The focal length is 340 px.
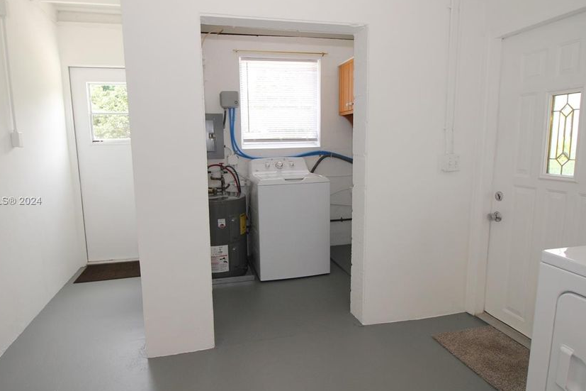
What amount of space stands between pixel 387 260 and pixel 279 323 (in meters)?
0.93

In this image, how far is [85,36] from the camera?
339cm

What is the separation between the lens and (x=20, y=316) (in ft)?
7.61

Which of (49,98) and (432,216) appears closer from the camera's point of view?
(432,216)

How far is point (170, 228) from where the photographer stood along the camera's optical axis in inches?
80.3

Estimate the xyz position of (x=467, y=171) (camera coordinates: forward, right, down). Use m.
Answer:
(2.59, 1.27, -0.17)

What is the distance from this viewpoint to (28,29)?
2716mm

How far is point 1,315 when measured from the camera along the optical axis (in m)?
2.09

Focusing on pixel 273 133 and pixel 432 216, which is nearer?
pixel 432 216

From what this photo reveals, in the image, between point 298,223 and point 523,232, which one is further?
point 298,223

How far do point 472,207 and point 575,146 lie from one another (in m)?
0.72

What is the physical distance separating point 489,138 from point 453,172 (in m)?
0.34

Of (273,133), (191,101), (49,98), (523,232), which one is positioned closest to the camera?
(191,101)

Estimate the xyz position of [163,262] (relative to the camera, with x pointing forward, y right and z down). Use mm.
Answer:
(2053, -807, 413)

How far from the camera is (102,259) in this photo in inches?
149

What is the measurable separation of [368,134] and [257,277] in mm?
1863

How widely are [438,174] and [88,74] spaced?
11.6 ft

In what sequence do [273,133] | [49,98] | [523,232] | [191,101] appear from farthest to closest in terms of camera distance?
[273,133], [49,98], [523,232], [191,101]

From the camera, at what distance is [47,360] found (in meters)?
2.05

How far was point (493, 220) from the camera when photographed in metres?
2.61

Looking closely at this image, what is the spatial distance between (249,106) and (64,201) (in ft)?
7.11

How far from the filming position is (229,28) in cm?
354

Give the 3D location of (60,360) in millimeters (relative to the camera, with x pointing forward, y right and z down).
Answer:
(2060, -1486, 1050)
